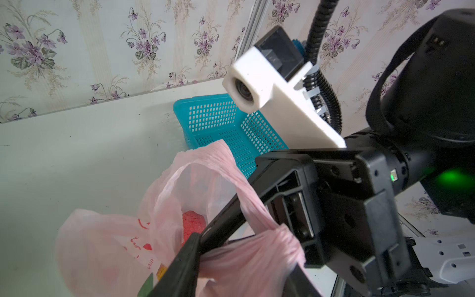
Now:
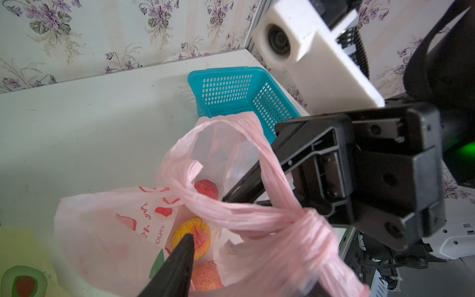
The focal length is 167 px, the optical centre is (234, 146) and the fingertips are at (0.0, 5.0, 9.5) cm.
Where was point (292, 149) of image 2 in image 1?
[263, 186]
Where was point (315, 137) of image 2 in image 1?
[279, 178]
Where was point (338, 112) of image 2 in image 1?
[306, 149]
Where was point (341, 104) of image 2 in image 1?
[308, 141]
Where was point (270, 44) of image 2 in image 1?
[238, 91]
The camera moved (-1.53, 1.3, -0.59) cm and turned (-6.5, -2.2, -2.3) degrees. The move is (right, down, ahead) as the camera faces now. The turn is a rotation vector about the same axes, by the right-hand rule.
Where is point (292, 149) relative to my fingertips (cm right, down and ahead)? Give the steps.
Same point in image 1: (263, 186)
Lens distortion: small, but non-square pixels can throw off triangulation
Depth: about 10.2 cm
Right of the camera = (x - centre x) * depth / focal length = (292 - 234) * 10.2 / 167 = 3.5 cm
Down from the camera = (y - centre y) * depth / focal length = (149 - 146) * 10.2 / 167 = 0.2 cm
From the fingertips = (right, down, depth) - fingertips = (3.5, 0.2, 10.2) - (0.0, 5.0, 9.5) = (3.5, -4.8, 0.7) cm
Is that point where the fingertips would close? no
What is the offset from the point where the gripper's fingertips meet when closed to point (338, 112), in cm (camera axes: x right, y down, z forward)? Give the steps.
Same point in image 1: (306, 149)
Lens distortion: small, but non-square pixels can throw off triangulation
Depth: about 12.0 cm
Right of the camera = (x - centre x) * depth / focal length = (338 - 234) * 12.0 / 167 = 7.5 cm
Down from the camera = (y - centre y) * depth / focal length = (112 - 146) * 12.0 / 167 = -2.4 cm
From the fingertips = (right, down, depth) - fingertips = (7.5, -2.4, 12.0) - (0.0, 5.0, 9.5) = (7.5, -7.4, 2.5) cm
Is that point where the fingertips would close? no
